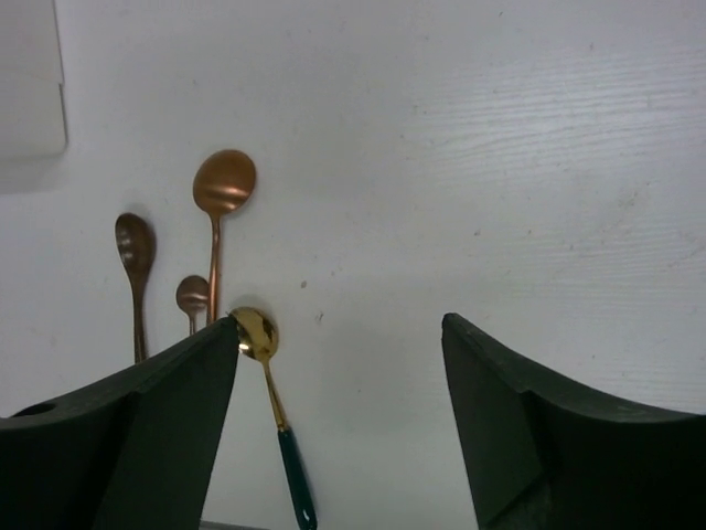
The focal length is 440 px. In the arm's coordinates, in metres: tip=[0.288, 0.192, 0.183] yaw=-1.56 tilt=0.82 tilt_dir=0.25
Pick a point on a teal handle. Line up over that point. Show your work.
Teal handle: at (300, 491)
Going straight down, the gripper lands at: (406, 277)
Offset right in the image ≈ -0.083 m
Offset up in the image ≈ -0.168 m
Image right, in the arm's axes = (cos(yaw), sin(yaw)) = (cos(-1.56), sin(-1.56)) = (0.011, -1.000)
Image up, in the arm's axes = (-sin(yaw), cos(yaw)) = (1.000, 0.011)
Move = offset right × image right + offset up × image up = -0.083 × (0.011, -1.000) + (-0.168) × (1.000, 0.011) = (-0.169, 0.081) m
New position = tip + move = (0.288, 0.192) + (-0.169, 0.081) = (0.119, 0.273) m
Distance to move = √((-0.169)² + 0.081²) = 0.187 m
Lined up before the move (within 0.02 m)? 0.187 ≥ 0.02, so no
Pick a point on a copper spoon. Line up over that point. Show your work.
Copper spoon: at (224, 181)
Going straight down, the gripper lands at: (406, 277)
Offset right in the image ≈ -0.128 m
Offset up in the image ≈ 0.069 m
Image right, in the arm's axes = (cos(yaw), sin(yaw)) = (cos(-1.56), sin(-1.56)) = (0.011, -1.000)
Image up, in the arm's axes = (-sin(yaw), cos(yaw)) = (1.000, 0.011)
Move = offset right × image right + offset up × image up = -0.128 × (0.011, -1.000) + 0.069 × (1.000, 0.011) = (0.068, 0.129) m
New position = tip + move = (0.288, 0.192) + (0.068, 0.129) = (0.356, 0.321) m
Distance to move = √(0.068² + 0.129²) = 0.146 m
Lined up before the move (within 0.02 m)? 0.146 ≥ 0.02, so no
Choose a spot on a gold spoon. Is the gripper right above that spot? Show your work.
Gold spoon: at (192, 292)
Going straight down, the gripper lands at: (406, 277)
Offset right in the image ≈ -0.167 m
Offset up in the image ≈ -0.013 m
Image right, in the arm's axes = (cos(yaw), sin(yaw)) = (cos(-1.56), sin(-1.56)) = (0.011, -1.000)
Image up, in the arm's axes = (-sin(yaw), cos(yaw)) = (1.000, 0.011)
Move = offset right × image right + offset up × image up = -0.167 × (0.011, -1.000) + (-0.013) × (1.000, 0.011) = (-0.015, 0.167) m
New position = tip + move = (0.288, 0.192) + (-0.015, 0.167) = (0.273, 0.359) m
Distance to move = √((-0.015)² + 0.167²) = 0.168 m
Lined up (within 0.02 m)? 0.168 ≥ 0.02, so no
